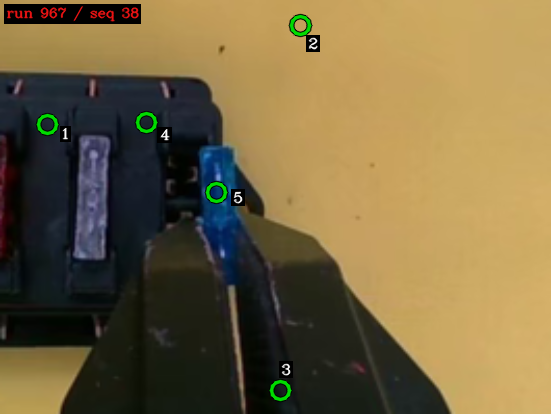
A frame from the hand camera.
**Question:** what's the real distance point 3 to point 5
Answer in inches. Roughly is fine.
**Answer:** 2

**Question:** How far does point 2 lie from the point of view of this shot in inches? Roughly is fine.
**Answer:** 6

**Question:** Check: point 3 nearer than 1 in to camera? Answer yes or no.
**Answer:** No.

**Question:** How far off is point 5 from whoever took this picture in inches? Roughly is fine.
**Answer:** 4

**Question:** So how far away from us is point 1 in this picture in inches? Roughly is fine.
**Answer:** 5

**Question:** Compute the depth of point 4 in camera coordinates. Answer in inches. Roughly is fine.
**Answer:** 5

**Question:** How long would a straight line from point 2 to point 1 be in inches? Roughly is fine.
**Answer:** 2

